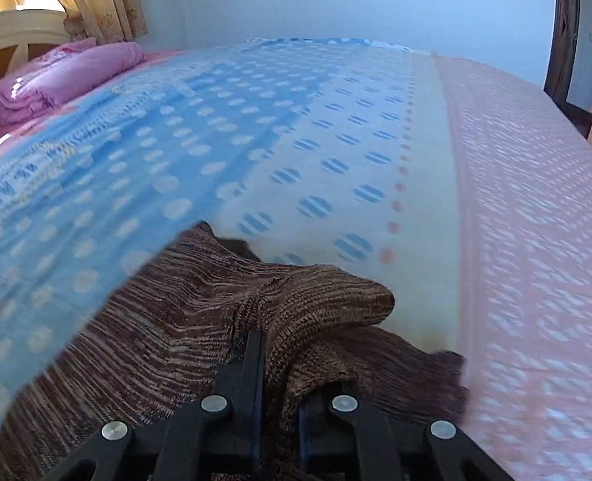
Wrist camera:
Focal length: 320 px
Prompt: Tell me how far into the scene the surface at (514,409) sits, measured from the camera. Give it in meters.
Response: 0.149 metres

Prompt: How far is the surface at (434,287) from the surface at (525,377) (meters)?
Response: 0.097 metres

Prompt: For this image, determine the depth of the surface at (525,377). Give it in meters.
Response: 0.163 metres

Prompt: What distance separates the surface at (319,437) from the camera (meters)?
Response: 0.066 metres

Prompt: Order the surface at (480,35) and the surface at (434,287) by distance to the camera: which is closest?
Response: the surface at (434,287)

